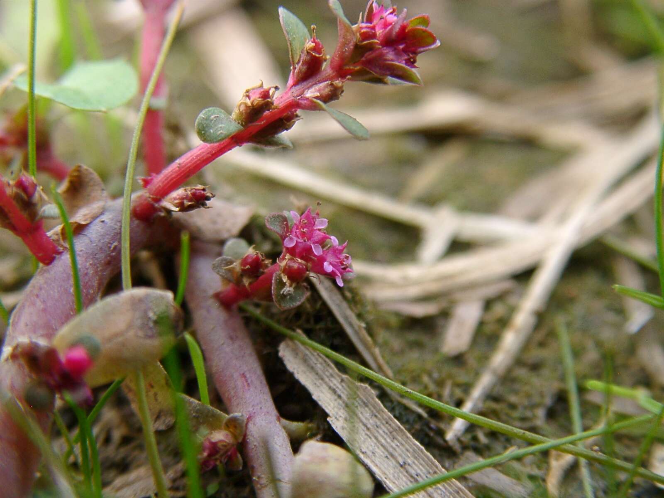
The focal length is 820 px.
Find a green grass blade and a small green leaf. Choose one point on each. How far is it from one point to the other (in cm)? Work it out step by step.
Green grass blade: pixel (72, 251), depth ≈ 7.4 cm
Small green leaf: pixel (89, 86), depth ≈ 9.1 cm
Difference in the image plane ≈ 1.9 cm
Depth difference = 9.1 - 7.4 = 1.7 cm
Total distance = √(difference in the image plane² + depth difference²) = √(1.9² + 1.7²) = 2.5 cm
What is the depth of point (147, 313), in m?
0.07
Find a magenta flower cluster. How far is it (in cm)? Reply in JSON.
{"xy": [313, 247], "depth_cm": 7.4}
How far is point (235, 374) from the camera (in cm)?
8.1
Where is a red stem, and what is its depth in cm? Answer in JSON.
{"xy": [221, 149], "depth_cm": 7.8}
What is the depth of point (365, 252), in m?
0.12
